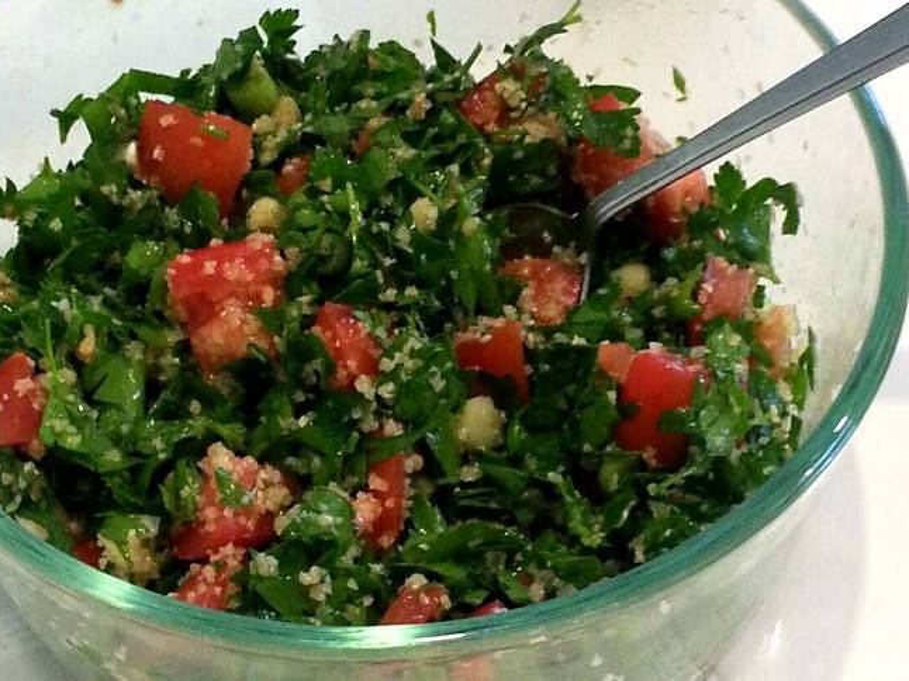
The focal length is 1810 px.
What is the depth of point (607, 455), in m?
0.293
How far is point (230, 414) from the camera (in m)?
0.300
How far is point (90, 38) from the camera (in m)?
0.360
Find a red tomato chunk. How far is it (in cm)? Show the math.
Position in the image: (619, 168)
Opposite edges: (580, 141), (690, 213)
Size in pixels = sqrt((690 - 580)**2 + (213 - 141)**2) = 131 px
Actual size ~ 2.4 cm
Depth = focal length * actual size / size in pixels = 1810 * 2.4 / 131 = 33.2 cm
